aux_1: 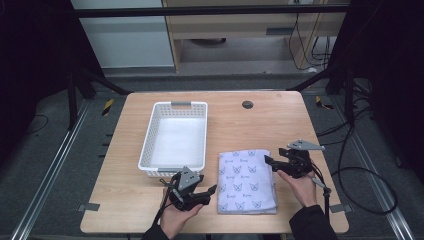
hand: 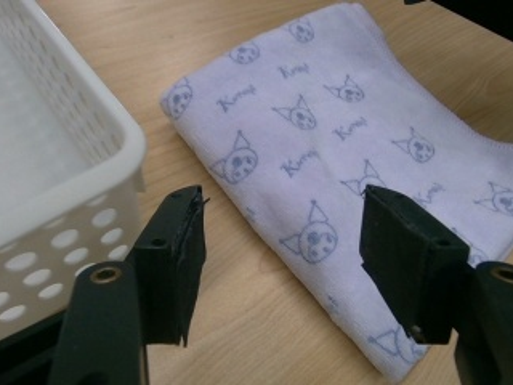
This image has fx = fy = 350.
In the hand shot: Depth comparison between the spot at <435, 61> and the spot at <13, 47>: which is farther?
The spot at <435, 61>.

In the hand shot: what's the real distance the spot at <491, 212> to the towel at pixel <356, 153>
Approx. 79 mm.

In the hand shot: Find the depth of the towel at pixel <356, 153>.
Approx. 208 mm.

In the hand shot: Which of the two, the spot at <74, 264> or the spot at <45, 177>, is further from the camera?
The spot at <45, 177>.

